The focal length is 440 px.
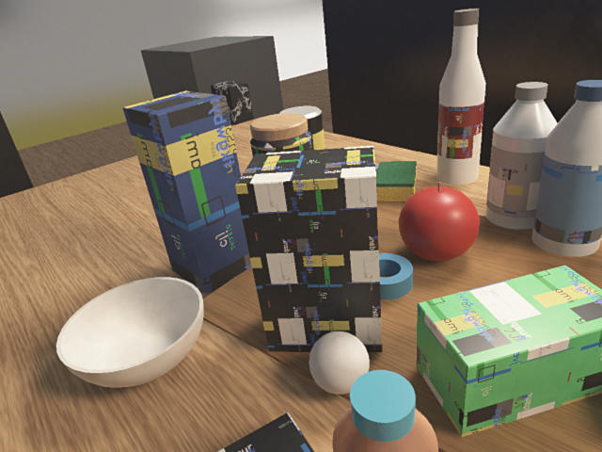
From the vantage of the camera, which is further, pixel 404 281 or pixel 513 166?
pixel 513 166

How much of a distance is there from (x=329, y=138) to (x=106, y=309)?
610mm

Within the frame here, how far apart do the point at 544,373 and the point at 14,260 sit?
63.6cm

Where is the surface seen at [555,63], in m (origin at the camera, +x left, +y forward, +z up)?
(-0.463, 0.794, 0.295)

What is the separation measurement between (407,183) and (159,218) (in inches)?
12.82

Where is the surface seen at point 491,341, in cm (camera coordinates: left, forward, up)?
(-12.2, 27.9, -7.4)

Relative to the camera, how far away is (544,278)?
0.33 metres

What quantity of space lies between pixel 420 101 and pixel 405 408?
964 mm

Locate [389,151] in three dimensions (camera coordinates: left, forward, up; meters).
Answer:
(-0.164, 0.806, 0.138)

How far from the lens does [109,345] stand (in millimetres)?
408

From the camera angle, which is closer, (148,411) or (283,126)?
(148,411)

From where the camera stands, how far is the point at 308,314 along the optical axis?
0.36 m

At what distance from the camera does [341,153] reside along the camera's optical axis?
1.111 ft

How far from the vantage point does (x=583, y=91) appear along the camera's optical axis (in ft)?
1.31

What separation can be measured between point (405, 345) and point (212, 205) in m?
0.23

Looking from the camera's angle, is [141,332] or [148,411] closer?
[148,411]

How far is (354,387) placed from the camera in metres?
0.21

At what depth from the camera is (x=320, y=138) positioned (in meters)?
0.65

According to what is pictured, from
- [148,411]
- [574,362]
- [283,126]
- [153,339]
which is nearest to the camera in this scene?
[574,362]

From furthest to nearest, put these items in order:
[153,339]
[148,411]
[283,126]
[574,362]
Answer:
[283,126]
[153,339]
[148,411]
[574,362]

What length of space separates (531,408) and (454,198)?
0.688 feet

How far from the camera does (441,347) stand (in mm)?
294

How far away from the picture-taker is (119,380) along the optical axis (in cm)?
33.4
